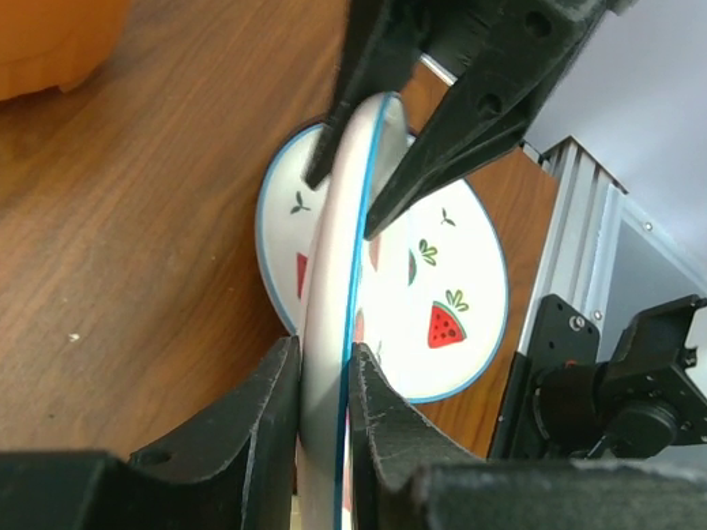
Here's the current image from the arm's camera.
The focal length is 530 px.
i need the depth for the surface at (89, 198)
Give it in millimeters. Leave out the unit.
308

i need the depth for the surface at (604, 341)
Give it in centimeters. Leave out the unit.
50.1

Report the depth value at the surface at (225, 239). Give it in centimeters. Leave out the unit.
34.3

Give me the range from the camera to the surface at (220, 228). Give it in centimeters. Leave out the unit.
34.4

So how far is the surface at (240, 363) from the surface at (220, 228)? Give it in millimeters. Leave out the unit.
88

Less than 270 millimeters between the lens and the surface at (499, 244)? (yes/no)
no

